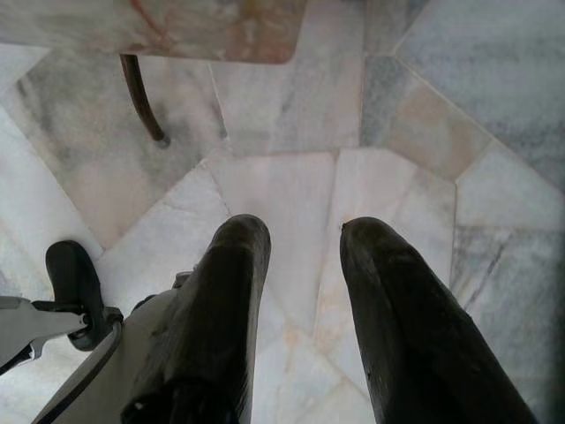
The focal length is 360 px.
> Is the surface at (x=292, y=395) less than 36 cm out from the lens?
No.
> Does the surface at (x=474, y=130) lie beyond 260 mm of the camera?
Yes.
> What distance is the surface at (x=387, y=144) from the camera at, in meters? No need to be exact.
Around 0.65 m.
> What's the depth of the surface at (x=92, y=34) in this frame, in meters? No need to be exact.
Around 0.33 m.
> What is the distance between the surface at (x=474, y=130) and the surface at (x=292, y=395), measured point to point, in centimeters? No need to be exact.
Around 60 cm.
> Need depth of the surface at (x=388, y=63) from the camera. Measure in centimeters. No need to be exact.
Around 64 cm.
